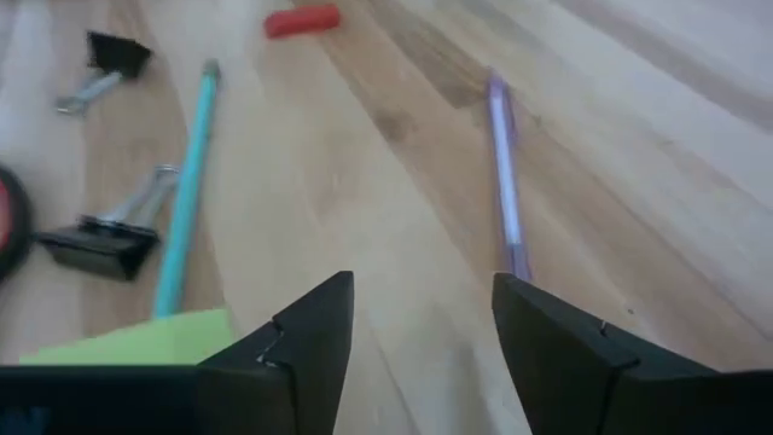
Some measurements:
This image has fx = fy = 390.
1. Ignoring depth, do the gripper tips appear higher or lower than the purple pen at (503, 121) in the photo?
In the photo, the gripper tips appear lower than the purple pen at (503, 121).
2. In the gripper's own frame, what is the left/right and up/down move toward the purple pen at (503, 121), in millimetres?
The sideways and vertical offset from the gripper's axis to the purple pen at (503, 121) is 47 mm to the right and 33 mm up.
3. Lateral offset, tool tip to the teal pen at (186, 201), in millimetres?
95 mm to the left, roughly.
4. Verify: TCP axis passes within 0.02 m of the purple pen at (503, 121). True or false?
false
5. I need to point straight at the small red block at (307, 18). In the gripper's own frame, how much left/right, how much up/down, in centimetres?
The gripper should go 6.4 cm to the left and 8.9 cm up.
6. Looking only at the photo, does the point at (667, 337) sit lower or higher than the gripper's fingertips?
In the photo, the point at (667, 337) appears lower than the gripper's fingertips.
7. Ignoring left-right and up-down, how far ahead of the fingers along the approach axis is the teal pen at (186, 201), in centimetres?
6.0 cm ahead.
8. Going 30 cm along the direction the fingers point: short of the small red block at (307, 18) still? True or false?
false
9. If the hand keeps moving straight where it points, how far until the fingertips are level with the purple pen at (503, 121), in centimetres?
The purple pen at (503, 121) is 10.5 cm ahead.
